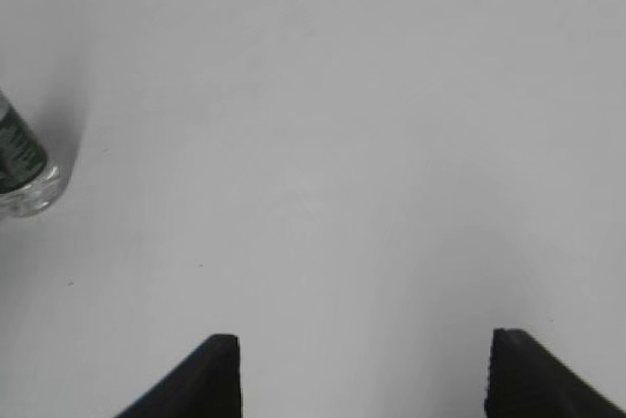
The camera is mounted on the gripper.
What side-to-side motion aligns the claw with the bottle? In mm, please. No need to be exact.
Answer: left by 247 mm
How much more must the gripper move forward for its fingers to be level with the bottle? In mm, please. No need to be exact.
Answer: 322 mm
